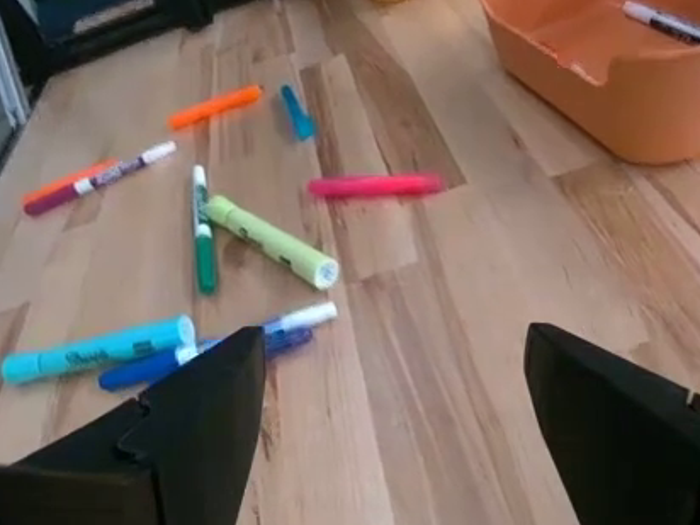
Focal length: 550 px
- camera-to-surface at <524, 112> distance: 37.1cm.
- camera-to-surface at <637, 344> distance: 24.0cm.
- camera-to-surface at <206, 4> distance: 44.6cm.
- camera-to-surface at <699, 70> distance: 24.2cm.
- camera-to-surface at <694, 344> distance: 23.3cm.
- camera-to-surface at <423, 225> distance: 32.7cm.
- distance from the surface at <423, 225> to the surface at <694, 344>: 15.0cm.
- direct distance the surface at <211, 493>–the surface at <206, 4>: 45.3cm.
